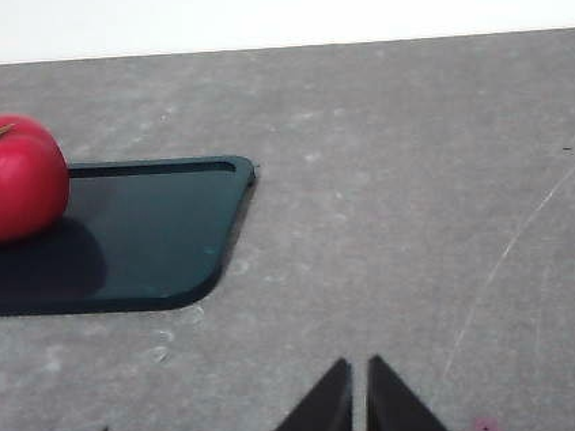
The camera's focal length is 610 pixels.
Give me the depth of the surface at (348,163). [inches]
Its depth is about 17.6 in.
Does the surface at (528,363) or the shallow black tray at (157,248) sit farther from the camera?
Probably the shallow black tray at (157,248).
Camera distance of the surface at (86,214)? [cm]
Estimated at 42.3 cm.
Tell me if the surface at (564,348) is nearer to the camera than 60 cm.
yes
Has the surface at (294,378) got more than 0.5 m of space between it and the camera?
no
